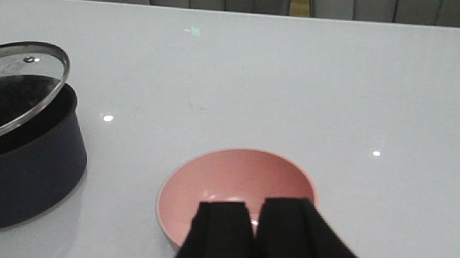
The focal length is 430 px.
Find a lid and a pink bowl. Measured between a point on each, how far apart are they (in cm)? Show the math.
Lid: at (31, 69), depth ≈ 45.0 cm
Pink bowl: at (234, 175), depth ≈ 42.1 cm
Difference across the image ≈ 23.5 cm
Depth difference = 45.0 − 42.1 = 2.9 cm
Distance = √(difference across the image² + depth difference²) = √(23.5² + 2.9²) = 23.7 cm
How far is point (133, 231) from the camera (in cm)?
41.3
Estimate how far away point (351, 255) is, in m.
0.083
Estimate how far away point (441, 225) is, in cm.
40.9
